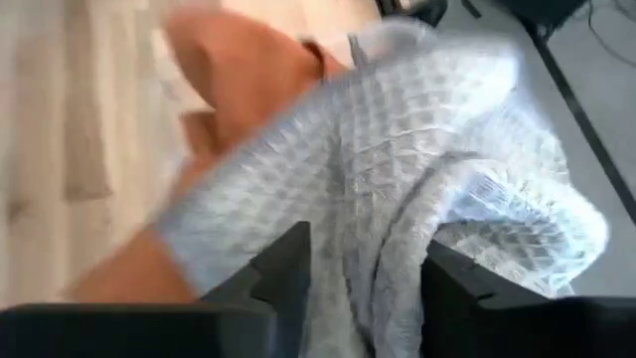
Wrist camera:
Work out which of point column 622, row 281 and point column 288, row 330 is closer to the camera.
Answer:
point column 288, row 330
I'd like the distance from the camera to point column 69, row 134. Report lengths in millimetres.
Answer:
roughly 305 mm
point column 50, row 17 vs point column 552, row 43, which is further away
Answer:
point column 552, row 43
